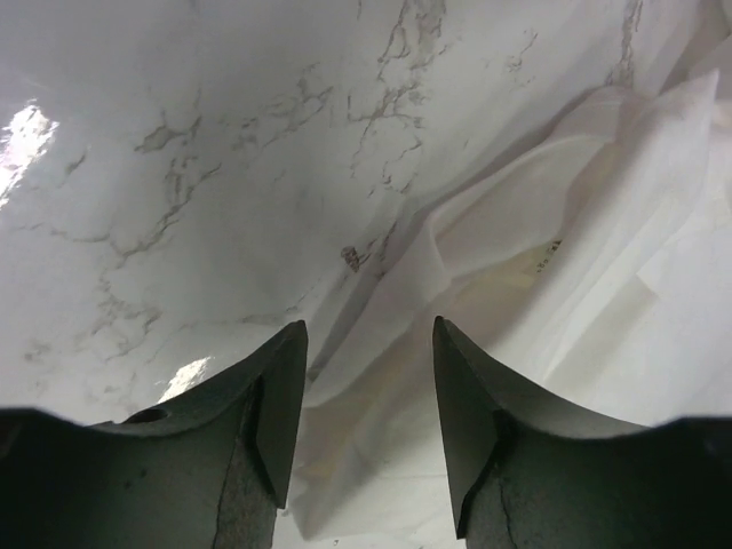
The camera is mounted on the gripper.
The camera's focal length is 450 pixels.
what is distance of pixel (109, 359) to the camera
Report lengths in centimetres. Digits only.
13.5

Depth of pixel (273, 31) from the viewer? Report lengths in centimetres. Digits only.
12.9

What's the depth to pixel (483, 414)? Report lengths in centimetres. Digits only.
8.2

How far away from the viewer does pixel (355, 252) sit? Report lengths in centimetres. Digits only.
16.3

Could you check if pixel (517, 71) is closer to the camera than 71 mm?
No.

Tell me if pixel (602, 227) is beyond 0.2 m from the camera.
No.

